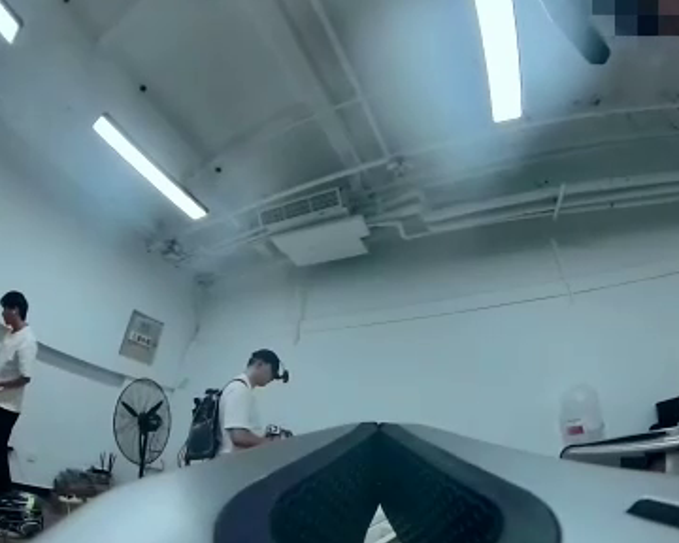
Please tell me the depth of the point at (598, 97) as seen from the camera. Tell me briefly. It's about 1.81 metres away.
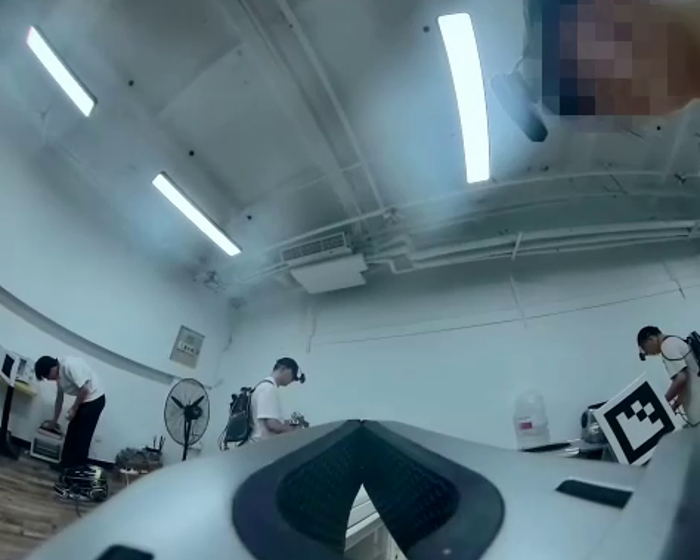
Please tell me the depth of the point at (241, 231) as seen from the camera. Tell me briefly. It's about 3.08 metres away.
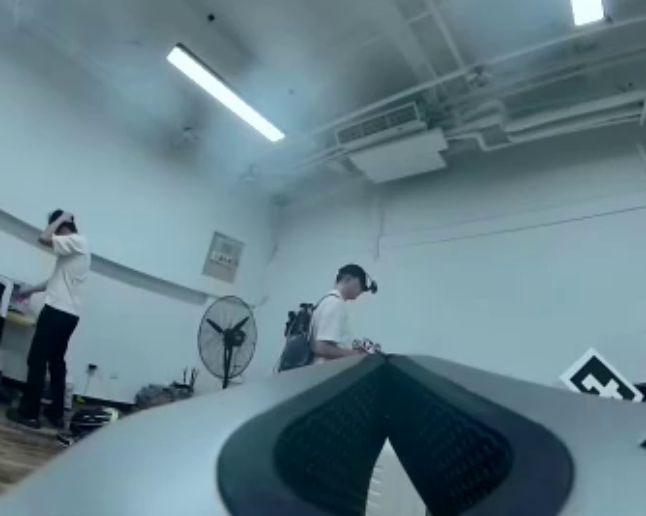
Please tell me the depth of the point at (147, 190) as seen from the camera. Tell me briefly. It's about 3.17 metres away.
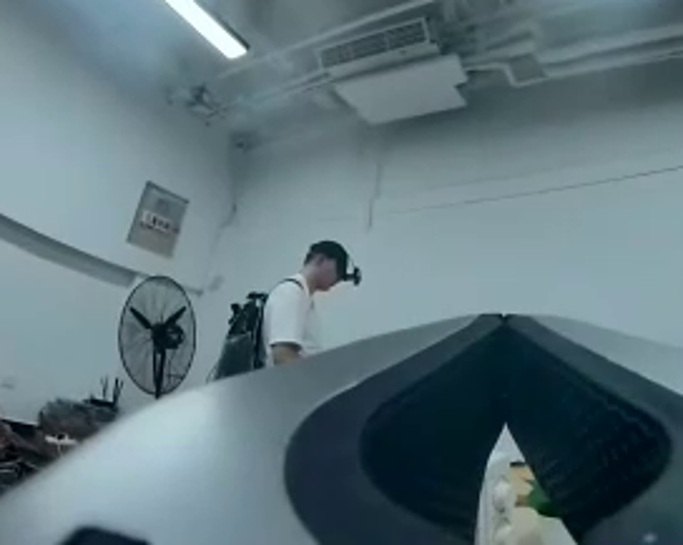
Please tell me the depth of the point at (172, 59) as seen from the camera. Tell me briefly. It's about 3.29 metres away.
